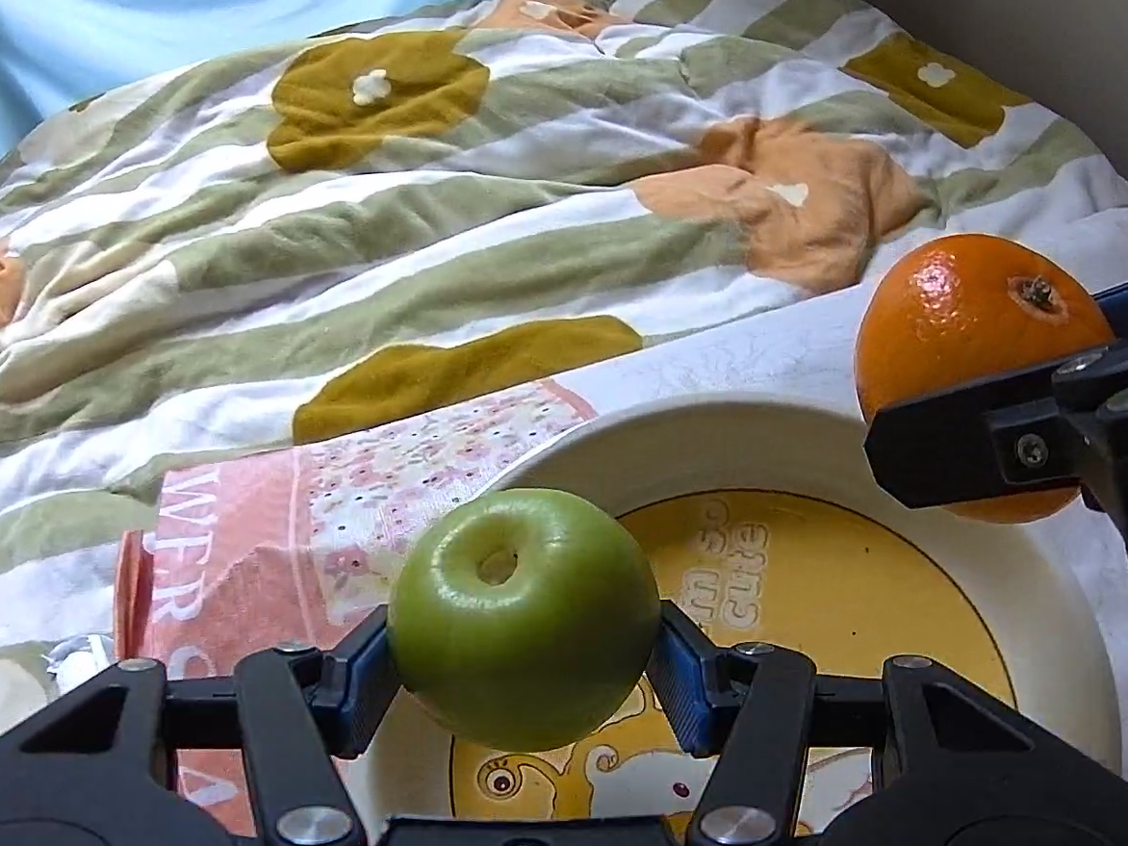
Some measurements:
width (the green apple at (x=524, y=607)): 4.6 centimeters
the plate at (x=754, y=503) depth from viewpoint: 21.4 centimeters
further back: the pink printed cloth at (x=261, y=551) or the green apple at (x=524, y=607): the pink printed cloth
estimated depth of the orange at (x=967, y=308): 10.2 centimeters
